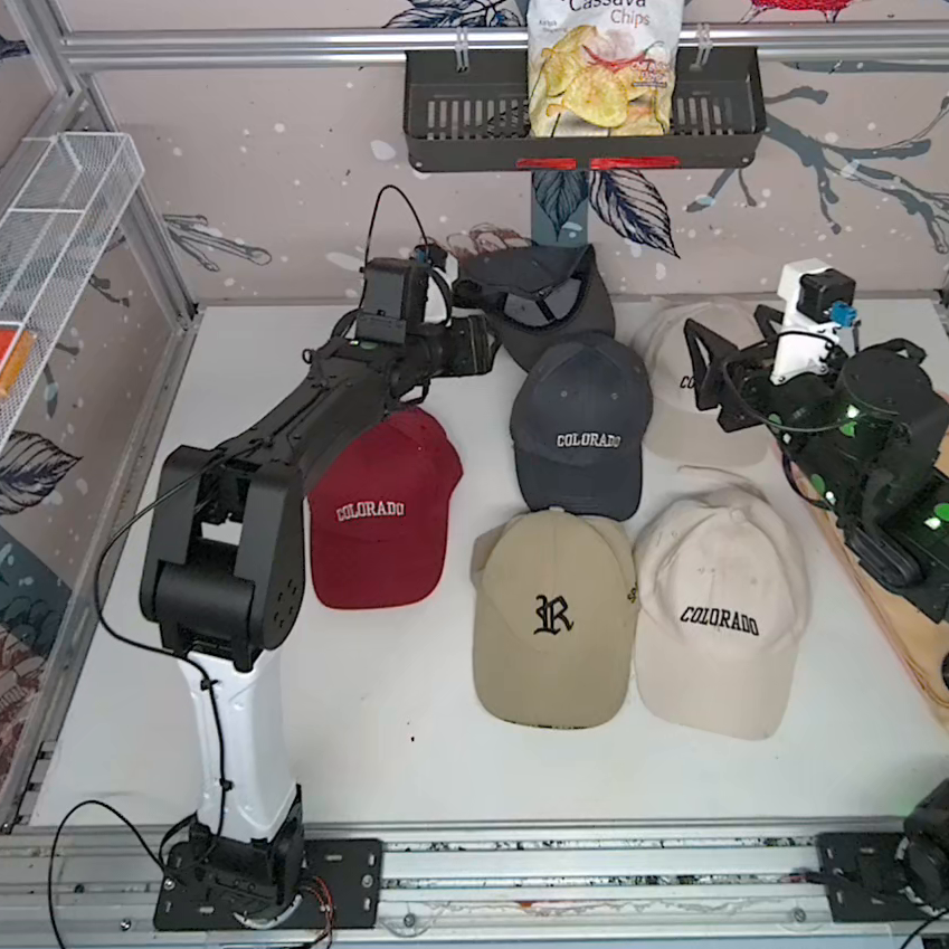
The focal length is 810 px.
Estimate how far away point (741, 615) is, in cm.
85.2
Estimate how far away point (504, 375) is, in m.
1.128
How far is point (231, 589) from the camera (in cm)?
53.2
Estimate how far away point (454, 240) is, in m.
1.209
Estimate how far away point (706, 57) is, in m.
0.929
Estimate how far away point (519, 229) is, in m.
1.205
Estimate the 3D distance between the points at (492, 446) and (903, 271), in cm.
69.5
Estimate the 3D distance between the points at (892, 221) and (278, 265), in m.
0.919
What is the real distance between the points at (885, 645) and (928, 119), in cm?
67.9
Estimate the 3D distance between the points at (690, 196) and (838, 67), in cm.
25.4
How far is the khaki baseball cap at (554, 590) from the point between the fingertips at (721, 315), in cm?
34.5
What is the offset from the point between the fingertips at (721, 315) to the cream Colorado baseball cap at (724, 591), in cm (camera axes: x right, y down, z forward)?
3.7, 28.3, 14.3
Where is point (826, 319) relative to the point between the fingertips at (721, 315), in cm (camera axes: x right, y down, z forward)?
4.3, 1.1, -13.8
